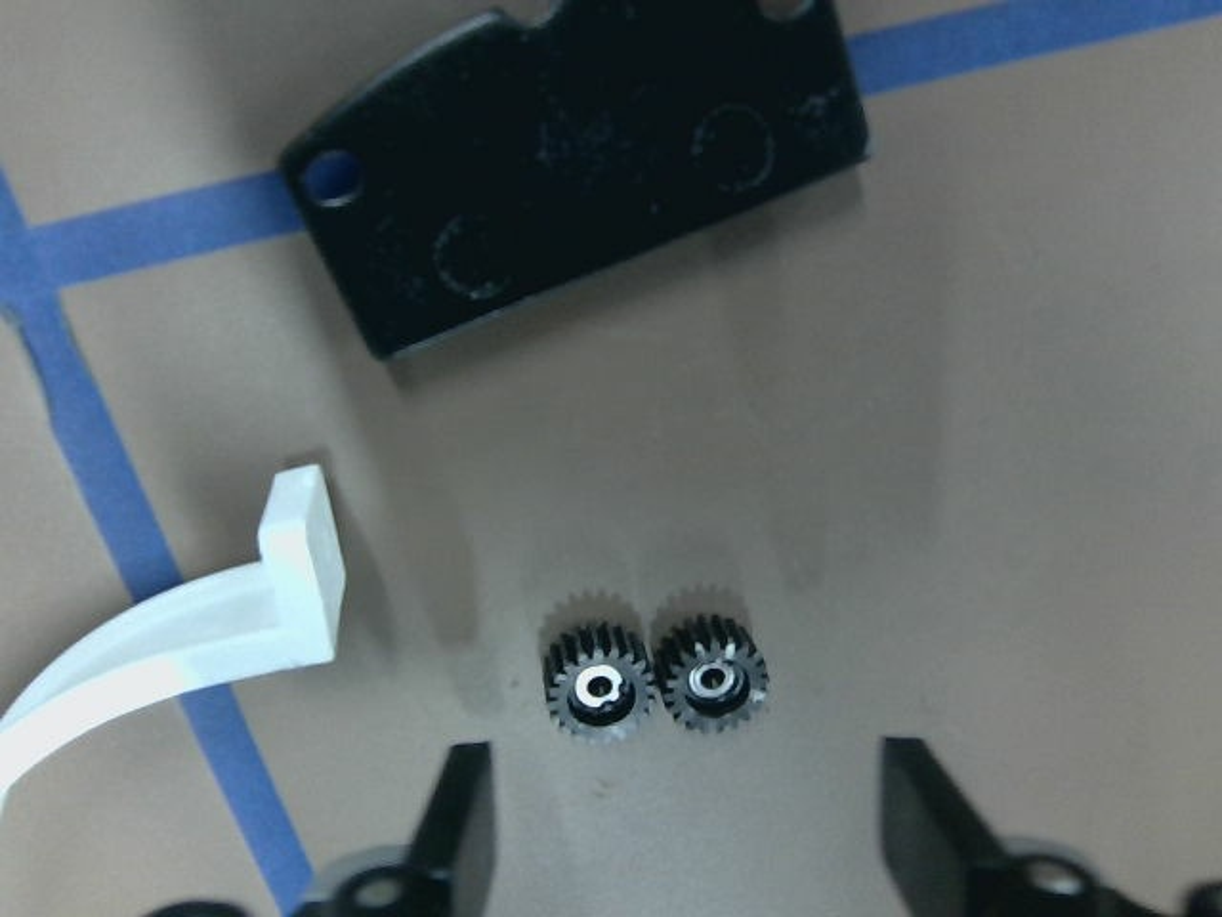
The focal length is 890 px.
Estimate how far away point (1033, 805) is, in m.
0.209
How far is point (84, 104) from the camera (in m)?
0.135
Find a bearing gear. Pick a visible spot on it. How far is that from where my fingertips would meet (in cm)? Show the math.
Where the fingertips would meet: pixel (684, 779), depth ≈ 16.0 cm
Bearing gear: pixel (711, 663), depth ≈ 17.7 cm
Ahead = object depth − fingertip depth = 17.7 − 16.0 = 1.7 cm
Right of the fingertips ≈ 0.7 cm
Down from the fingertips ≈ -1.7 cm
Distance = √(ahead² + right² + down²) = √(1.7² + 0.7² + (-1.7)²) = 2.5 cm
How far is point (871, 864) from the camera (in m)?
0.207
